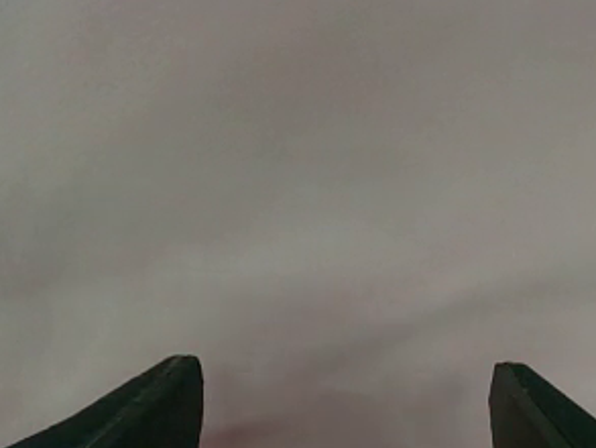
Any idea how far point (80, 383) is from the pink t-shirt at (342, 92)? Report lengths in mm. roughly 85 mm
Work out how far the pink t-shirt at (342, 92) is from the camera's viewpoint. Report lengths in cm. roughly 18.1 cm
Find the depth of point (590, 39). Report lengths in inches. roughly 7.3 in
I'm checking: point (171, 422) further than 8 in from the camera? nope
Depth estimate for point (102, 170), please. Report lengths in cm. roughly 17.8 cm
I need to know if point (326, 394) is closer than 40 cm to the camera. yep
